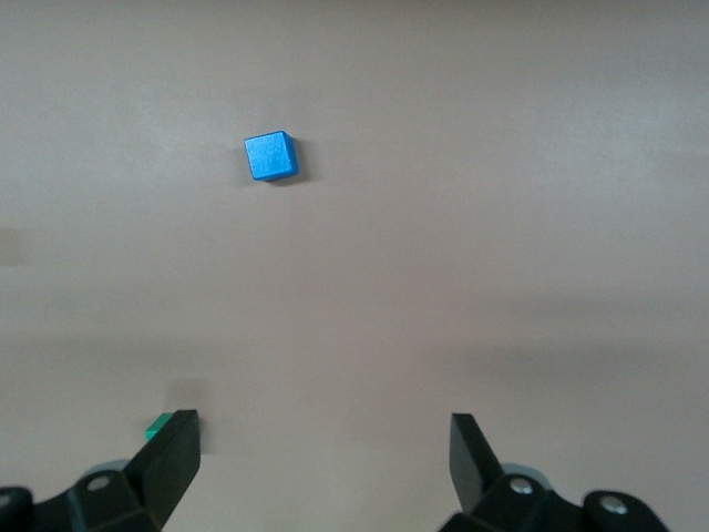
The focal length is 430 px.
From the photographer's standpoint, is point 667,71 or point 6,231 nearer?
point 667,71

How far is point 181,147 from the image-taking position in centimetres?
55.5

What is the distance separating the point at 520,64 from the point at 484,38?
5.4cm

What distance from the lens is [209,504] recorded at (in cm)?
63.7

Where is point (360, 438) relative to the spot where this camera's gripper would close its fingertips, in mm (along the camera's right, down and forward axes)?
(15, 183, 446)

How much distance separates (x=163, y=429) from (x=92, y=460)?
2.094ft

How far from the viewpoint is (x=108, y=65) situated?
542mm

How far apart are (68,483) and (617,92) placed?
0.937 metres

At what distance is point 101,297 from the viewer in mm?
592

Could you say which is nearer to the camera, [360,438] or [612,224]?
[612,224]

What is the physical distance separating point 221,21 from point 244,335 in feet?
1.326

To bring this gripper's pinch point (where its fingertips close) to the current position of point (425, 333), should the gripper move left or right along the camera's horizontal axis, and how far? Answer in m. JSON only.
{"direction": "right", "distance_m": 0.104}

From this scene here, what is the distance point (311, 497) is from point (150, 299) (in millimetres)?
369

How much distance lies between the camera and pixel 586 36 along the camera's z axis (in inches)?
20.23

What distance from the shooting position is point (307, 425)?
0.610 meters

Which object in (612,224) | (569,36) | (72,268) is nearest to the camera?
(569,36)

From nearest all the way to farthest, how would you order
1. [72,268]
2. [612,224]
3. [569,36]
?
[569,36], [612,224], [72,268]

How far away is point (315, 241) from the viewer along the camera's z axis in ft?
1.861

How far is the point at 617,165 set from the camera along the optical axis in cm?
53.6

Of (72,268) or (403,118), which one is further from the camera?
(72,268)

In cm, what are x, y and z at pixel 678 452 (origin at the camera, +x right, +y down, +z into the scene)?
(44.9, 25.9, 59.4)

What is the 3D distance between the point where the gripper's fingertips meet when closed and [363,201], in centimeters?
41.9

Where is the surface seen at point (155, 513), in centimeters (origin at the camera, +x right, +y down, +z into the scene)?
(-5.8, 7.1, 12.2)

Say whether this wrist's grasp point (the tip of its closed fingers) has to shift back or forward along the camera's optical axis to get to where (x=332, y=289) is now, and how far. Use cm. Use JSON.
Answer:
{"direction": "forward", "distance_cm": 41.3}

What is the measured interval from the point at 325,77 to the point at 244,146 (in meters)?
0.135

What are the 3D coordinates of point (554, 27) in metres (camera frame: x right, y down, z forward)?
(0.239, -0.291, 0.514)

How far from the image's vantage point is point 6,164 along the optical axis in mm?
567
